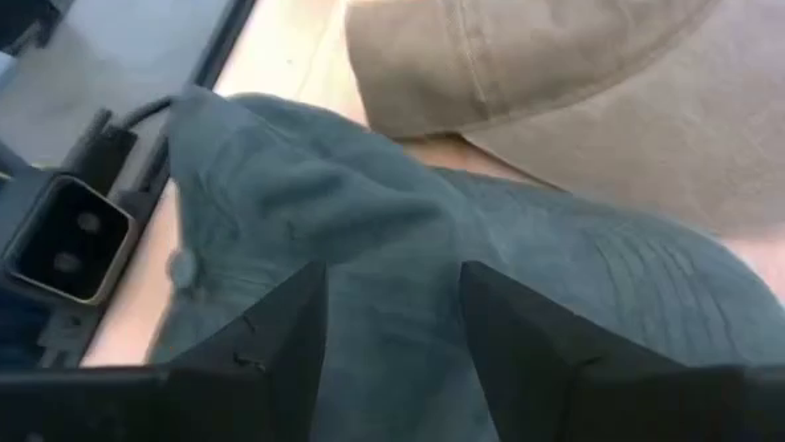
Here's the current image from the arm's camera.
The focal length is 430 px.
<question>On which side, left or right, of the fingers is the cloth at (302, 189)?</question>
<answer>left</answer>
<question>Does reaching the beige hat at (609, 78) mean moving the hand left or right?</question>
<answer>right</answer>
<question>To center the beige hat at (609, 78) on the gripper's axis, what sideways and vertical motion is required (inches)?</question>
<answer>right by 3.2 in, up by 1.7 in</answer>
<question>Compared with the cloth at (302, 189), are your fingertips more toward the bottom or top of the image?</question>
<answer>bottom</answer>
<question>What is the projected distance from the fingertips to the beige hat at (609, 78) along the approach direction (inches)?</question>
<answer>about 2.7 in</answer>
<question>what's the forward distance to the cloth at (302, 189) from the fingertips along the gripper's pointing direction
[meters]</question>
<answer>about 0.029 m</answer>
